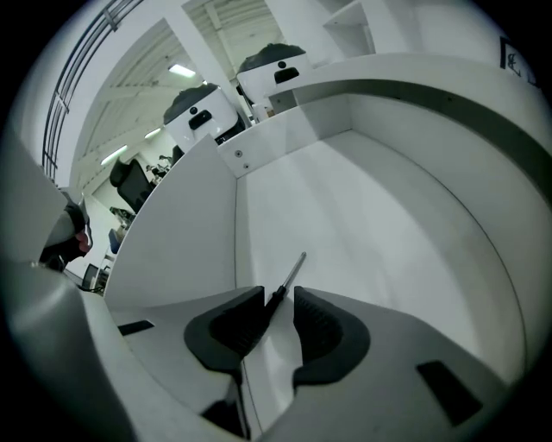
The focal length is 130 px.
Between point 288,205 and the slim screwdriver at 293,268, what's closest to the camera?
The slim screwdriver at 293,268.

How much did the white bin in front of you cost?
I can't tell what the bin cost from a photo.

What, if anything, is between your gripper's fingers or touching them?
A slim tool with a dark handle and a thin metal shaft, which looks like a screwdriver.

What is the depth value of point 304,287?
11.3cm.

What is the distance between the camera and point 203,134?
75.4cm.

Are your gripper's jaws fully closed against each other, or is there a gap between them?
Slightly open, with a narrow gap.

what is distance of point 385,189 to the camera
13.0cm.

